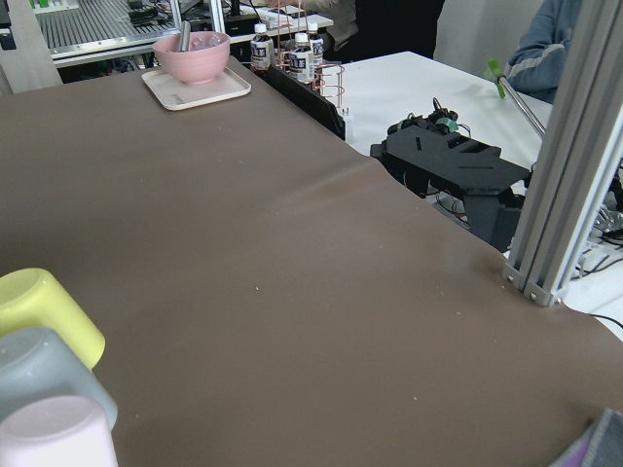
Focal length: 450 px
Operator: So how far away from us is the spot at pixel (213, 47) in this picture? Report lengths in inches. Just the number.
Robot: 43.2
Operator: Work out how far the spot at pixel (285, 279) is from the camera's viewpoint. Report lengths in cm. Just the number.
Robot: 56.9
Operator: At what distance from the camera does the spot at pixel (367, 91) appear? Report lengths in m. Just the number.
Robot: 1.361
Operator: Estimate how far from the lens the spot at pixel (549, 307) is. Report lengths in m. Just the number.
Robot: 0.502
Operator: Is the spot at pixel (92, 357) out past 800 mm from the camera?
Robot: no
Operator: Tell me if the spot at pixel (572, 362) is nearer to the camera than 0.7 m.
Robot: yes
